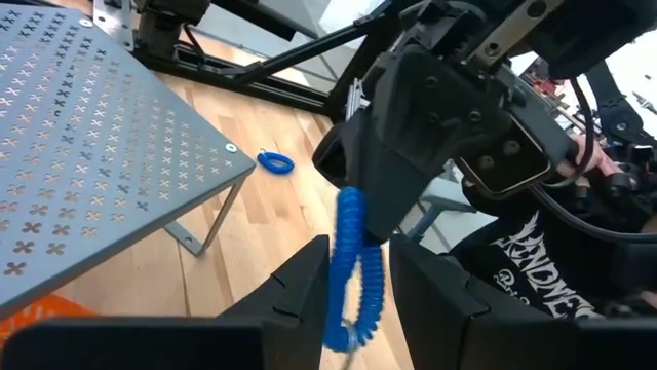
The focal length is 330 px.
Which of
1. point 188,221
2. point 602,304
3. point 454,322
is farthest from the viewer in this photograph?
point 602,304

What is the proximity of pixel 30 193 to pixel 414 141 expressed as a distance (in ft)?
0.615

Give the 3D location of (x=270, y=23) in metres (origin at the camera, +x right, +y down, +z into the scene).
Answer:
(-0.152, -0.413, 0.830)

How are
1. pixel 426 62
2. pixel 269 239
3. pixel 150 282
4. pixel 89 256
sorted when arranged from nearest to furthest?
pixel 426 62
pixel 89 256
pixel 150 282
pixel 269 239

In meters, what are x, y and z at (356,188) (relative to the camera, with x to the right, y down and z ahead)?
(0.010, 0.000, 0.136)

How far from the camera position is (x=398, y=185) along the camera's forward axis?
5.15 inches

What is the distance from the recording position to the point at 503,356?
0.050 meters

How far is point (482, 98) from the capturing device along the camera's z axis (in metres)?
0.141

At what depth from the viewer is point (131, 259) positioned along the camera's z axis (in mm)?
302

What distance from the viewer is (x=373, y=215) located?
125 mm

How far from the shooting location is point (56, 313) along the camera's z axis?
8.23 inches

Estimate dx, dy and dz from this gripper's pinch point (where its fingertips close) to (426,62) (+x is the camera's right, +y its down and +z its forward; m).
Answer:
(0.030, -0.071, 0.029)

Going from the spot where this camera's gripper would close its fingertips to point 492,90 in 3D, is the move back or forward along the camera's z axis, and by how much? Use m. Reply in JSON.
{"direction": "forward", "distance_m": 0.032}

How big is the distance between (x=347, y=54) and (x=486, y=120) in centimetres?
61.3

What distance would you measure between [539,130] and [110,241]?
233 mm

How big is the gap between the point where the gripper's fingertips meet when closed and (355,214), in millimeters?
16

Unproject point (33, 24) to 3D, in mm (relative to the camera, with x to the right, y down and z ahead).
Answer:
(-219, -120, 243)

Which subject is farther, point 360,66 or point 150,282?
point 360,66

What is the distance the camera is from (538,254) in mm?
606

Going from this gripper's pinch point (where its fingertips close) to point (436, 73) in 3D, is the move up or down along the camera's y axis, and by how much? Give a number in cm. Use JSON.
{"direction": "up", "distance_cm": 6.7}

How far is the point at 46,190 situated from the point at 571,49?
252 mm

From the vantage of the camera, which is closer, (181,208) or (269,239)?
(181,208)

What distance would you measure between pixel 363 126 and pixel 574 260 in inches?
22.95

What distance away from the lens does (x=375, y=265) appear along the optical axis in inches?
4.82

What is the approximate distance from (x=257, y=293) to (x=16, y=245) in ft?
0.490

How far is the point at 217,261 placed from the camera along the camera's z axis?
347mm

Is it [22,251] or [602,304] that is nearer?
[22,251]
